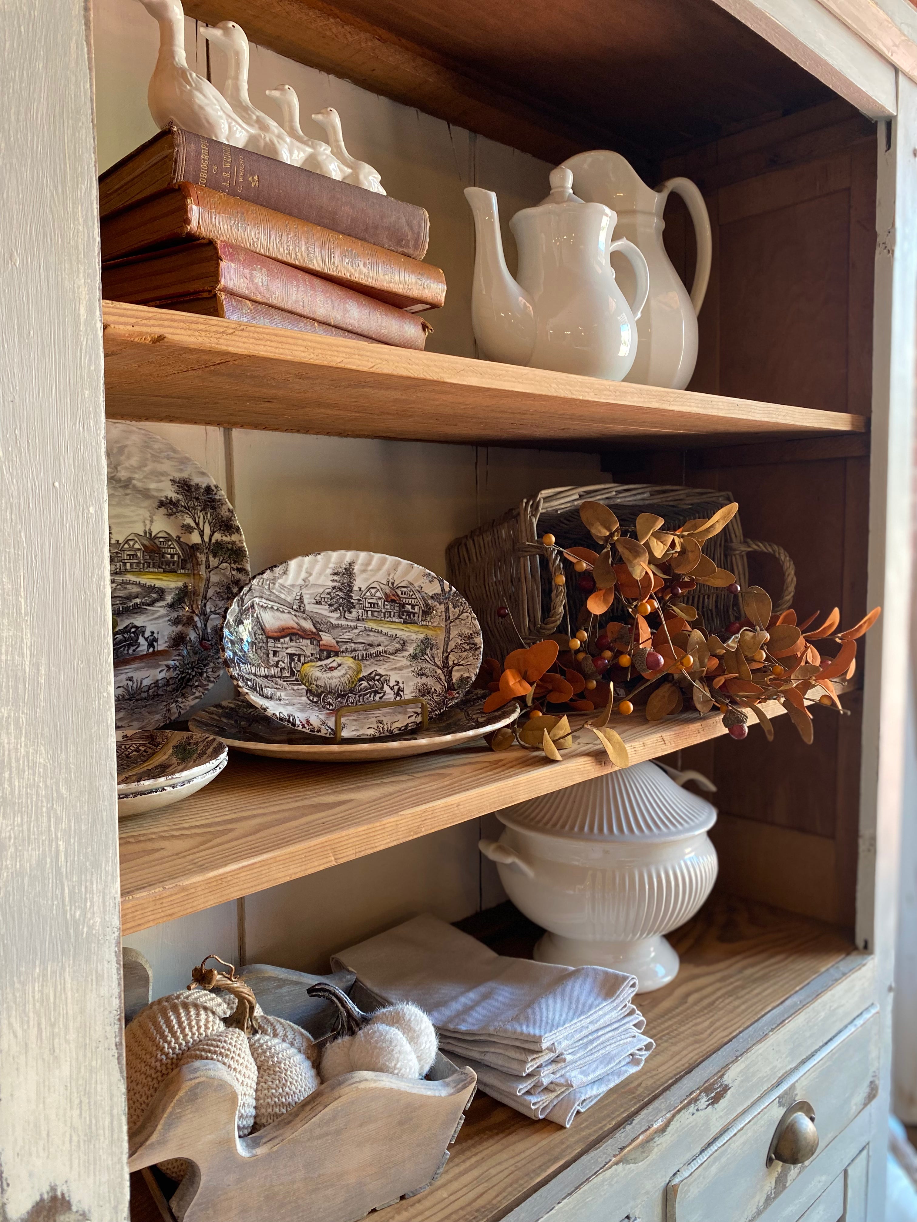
From this photo, how wide is the white ironstone tureen? Reply in plain English. -> The breadth of the white ironstone tureen is about 21.2 centimetres.
Need depth of the wicker basket from the camera. Reply in plain English. -> The camera sees the wicker basket at a depth of 113.4 centimetres.
Could you tell me how far apart the wicker basket near (535, 567) and the brown cloth book near (273, 243) really are? Reply in plain English. -> A string stretched from the wicker basket near (535, 567) to the brown cloth book near (273, 243) would measure 43.3 centimetres.
If you measured the brown cloth book near (273, 243) with a tape, what would you get along its longest side? Reply in plain English. -> The span of the brown cloth book near (273, 243) along its longest direction is 22.9 centimetres.
depth of the white ironstone tureen
Reply in plain English. -> The white ironstone tureen lies at roughly 116.7 centimetres from the camera.
